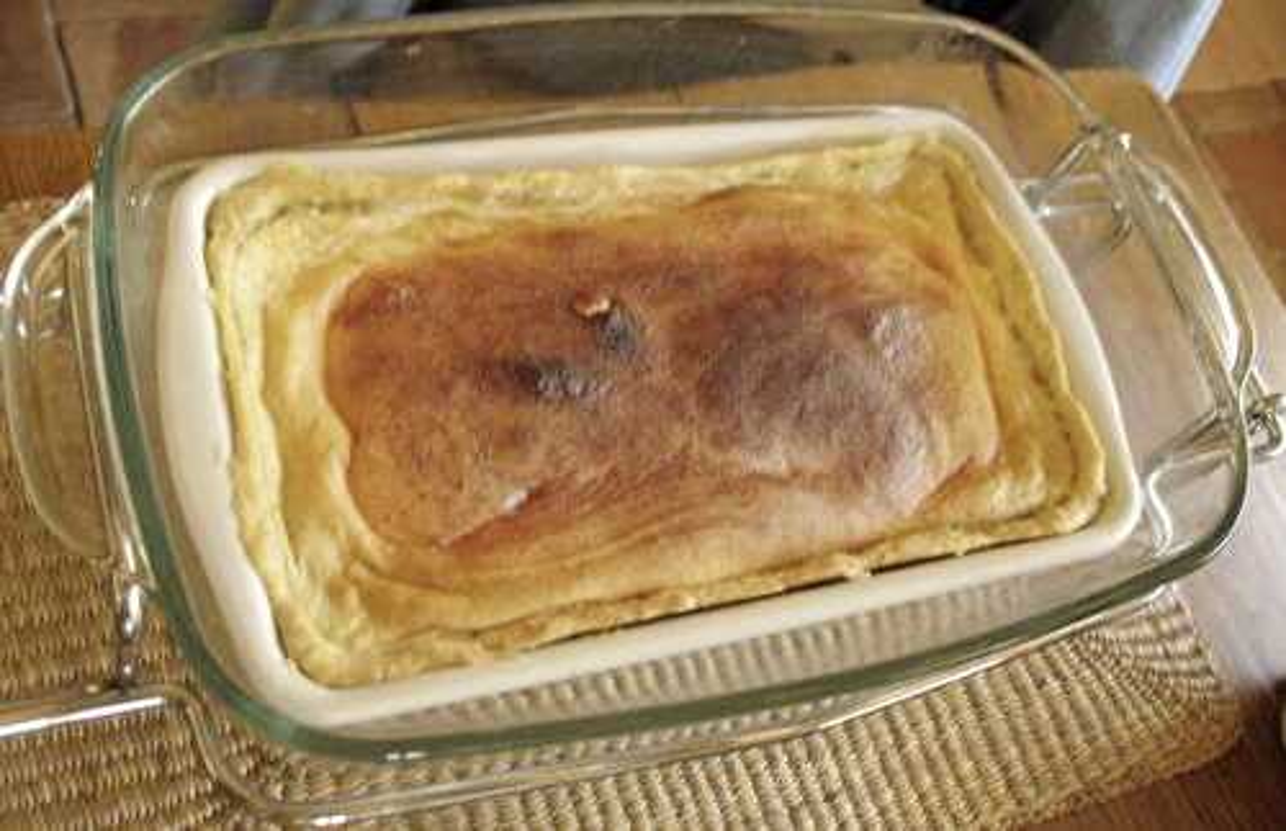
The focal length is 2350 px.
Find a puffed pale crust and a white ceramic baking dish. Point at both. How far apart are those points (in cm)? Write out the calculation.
Puffed pale crust: at (585, 569), depth ~ 61.5 cm
White ceramic baking dish: at (636, 641), depth ~ 60.2 cm
Difference across the image ~ 2.2 cm
Depth difference = 61.5 - 60.2 = 1.3 cm
Total distance = sqrt(difference across the image**2 + depth difference**2) = sqrt(2.2**2 + 1.3**2) = 2.6 cm
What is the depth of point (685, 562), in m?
0.623
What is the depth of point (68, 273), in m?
0.636
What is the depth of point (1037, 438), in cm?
67.5
